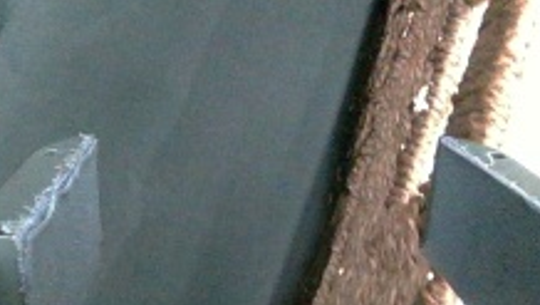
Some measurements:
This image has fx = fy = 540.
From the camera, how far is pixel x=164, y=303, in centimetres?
About 20.1 centimetres.
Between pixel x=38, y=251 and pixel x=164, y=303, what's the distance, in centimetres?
About 13.9 centimetres, straight-line.
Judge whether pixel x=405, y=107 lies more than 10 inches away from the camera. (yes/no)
No
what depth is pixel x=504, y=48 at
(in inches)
Close to 5.7 inches.
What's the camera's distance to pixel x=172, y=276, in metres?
Looks like 0.203 metres.
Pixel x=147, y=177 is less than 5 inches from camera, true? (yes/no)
No
